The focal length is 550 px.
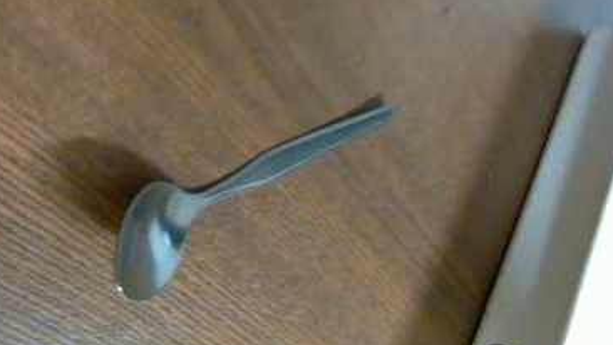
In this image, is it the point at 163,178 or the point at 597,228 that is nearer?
the point at 163,178

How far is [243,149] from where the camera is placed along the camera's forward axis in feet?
0.554

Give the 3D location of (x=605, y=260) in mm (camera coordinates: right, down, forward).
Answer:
(141, 43, 285)

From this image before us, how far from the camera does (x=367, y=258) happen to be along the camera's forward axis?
22.6 cm

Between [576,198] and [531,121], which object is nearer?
[576,198]

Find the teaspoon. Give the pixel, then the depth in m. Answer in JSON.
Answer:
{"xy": [156, 231], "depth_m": 0.134}

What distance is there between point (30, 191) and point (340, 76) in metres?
0.118

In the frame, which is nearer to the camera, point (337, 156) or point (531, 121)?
point (337, 156)

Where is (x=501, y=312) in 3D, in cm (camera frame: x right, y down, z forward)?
(10.0, 7.3, 30.1)

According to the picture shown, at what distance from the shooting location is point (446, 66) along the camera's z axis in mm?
255

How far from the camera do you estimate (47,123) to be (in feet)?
0.396

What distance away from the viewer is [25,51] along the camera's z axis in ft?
0.379

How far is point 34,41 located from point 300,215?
0.107 m

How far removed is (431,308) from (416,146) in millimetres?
82

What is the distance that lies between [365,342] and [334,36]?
125 mm

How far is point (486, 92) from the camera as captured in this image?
0.287 meters

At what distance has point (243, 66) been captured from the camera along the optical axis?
165mm

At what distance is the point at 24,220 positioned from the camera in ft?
0.389
